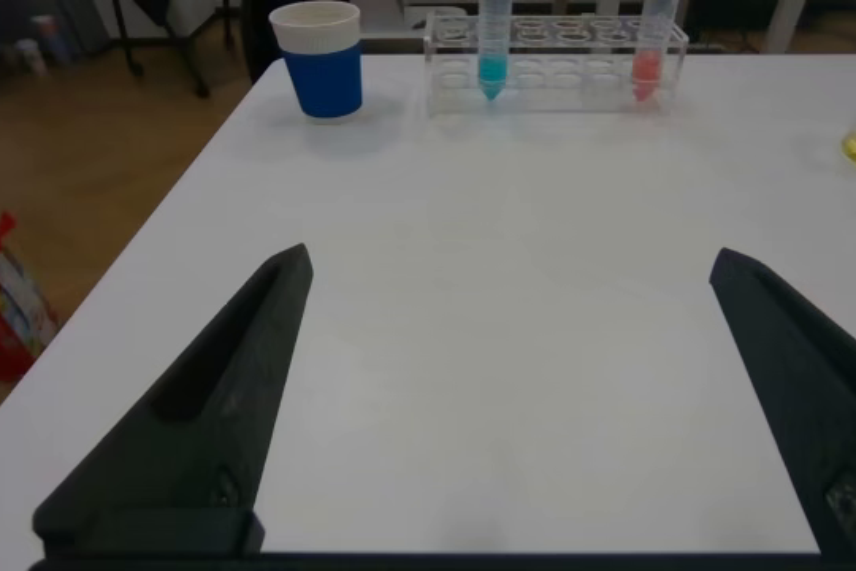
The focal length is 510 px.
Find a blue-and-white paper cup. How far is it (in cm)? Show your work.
Location: (333, 86)
Endpoints: (286, 61), (358, 58)
Size in pixels = sqrt((358 - 286)^2 + (61 - 58)^2) = 72 px
Real size ≈ 6.3 cm
Depth = focal length * real size / size in pixels = 510 * 6.3 / 72 = 44.6 cm
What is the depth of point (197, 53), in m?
2.66
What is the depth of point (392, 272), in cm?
33.8
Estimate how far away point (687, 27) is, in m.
2.72
